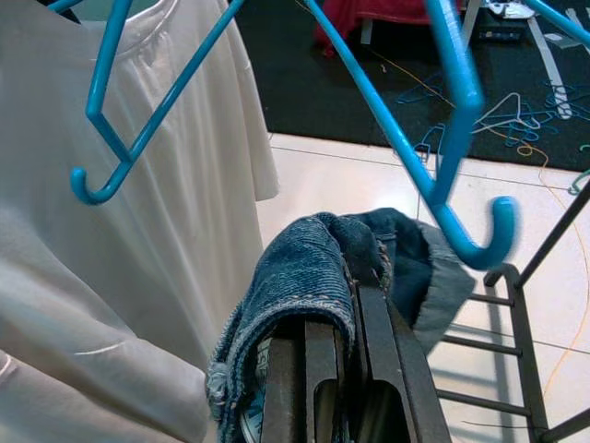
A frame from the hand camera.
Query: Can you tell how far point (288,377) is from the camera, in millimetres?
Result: 66 mm.
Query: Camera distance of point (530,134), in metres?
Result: 1.223 m.
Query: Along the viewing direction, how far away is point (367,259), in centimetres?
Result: 11.1 cm.
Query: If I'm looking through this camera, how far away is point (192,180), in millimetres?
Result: 387 mm.
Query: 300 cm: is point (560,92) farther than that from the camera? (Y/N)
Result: N.
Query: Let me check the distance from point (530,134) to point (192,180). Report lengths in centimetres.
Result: 123.9 cm.
